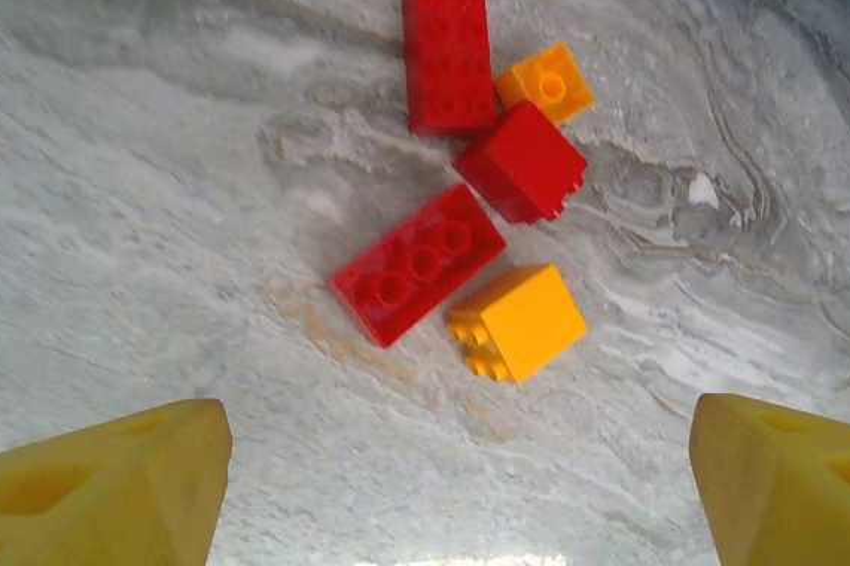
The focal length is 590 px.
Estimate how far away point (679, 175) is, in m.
0.31
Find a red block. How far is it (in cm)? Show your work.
Location: (427, 259)
Edges: (394, 230), (445, 296)
Size in the image = sqrt((445 - 394)^2 + (296 - 230)^2) = 83 px
Actual size: about 3.2 cm
Distance from the camera = focal length * actual size / size in the image = 590 * 3.2 / 83 = 22.7 cm
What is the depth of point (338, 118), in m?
0.24
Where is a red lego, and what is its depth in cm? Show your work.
Location: (450, 88)
Edges: (404, 56), (489, 51)
Size in the image = sqrt((489 - 404)^2 + (56 - 51)^2) = 85 px
Actual size: about 3.6 cm
Distance from the camera = focal length * actual size / size in the image = 590 * 3.6 / 85 = 25.0 cm
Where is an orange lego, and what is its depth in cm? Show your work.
Location: (523, 319)
Edges: (467, 357), (568, 291)
Size in the image = sqrt((568 - 467)^2 + (357 - 291)^2) = 121 px
Actual size: about 5.0 cm
Distance from the camera = focal length * actual size / size in the image = 590 * 5.0 / 121 = 24.4 cm
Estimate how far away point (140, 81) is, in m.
0.21
